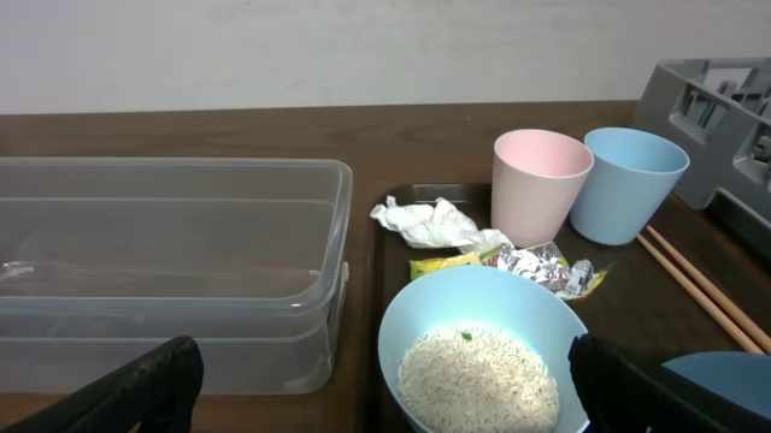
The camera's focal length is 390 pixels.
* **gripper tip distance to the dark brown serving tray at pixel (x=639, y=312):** 27.3cm
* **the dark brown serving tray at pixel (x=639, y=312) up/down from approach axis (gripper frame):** 11.9cm down
